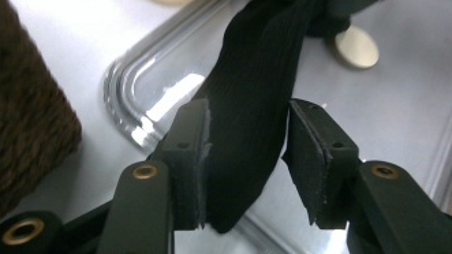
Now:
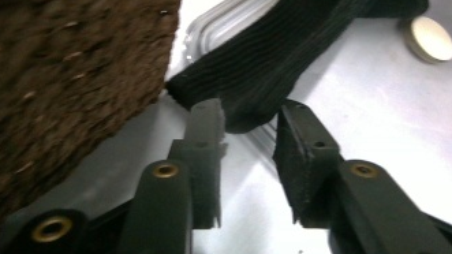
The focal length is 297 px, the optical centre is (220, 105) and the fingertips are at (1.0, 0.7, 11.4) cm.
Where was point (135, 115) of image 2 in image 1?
[55, 167]
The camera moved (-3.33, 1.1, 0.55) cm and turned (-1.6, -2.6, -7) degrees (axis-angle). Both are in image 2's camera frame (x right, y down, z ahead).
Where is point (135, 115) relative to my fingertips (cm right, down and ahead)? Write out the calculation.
Match in image 1: (55, 167)
Lens distortion: small
Corrected for the turn = (55, 167) rotated by (1.6, 2.6, 7) degrees = (67, 138)
Disparity in x = 67 - 135 = -68 px
Pixels from centre = 67 - 220 = -153 px
Depth = (focal length · move right - pixels from centre · move ahead) / disparity = (297 · (-3.33) - (-153) · 0.55) / (-68) = (-989.01 - (-84.15)) / (-68) = -904.86 / (-68) = 13.3 cm
Right of the camera = (x - centre x) · depth / focal length = (135 - 220) · 13.3 / 297 = -3.8 cm
Down from the camera = (y - centre y) · depth / focal length = (115 - 105) · 13.3 / 297 = 0.4 cm
From the fingertips = (right, down, depth) - fingertips = (-3.8, 0.4, 13.3) - (1.0, 0.7, 11.4) = (-4.8, -0.3, 1.9) cm
Is that point where the fingertips would close? no
